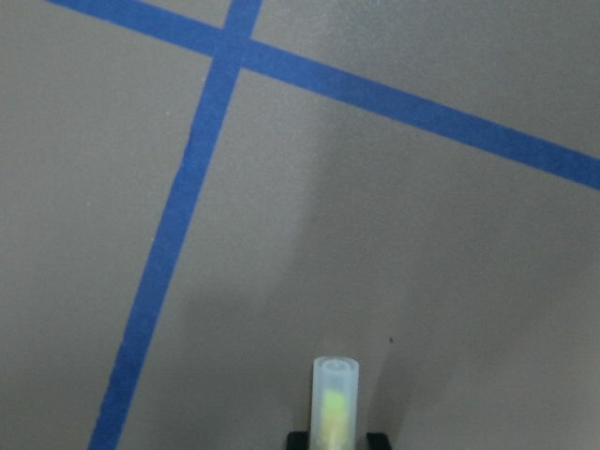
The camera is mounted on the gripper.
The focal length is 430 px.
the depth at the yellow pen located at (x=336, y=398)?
5.8 in
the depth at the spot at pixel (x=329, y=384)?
5.8 in
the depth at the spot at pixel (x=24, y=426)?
6.3 in
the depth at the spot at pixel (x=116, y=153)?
6.0 in
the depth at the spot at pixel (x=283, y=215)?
6.1 in
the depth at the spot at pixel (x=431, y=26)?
5.9 in
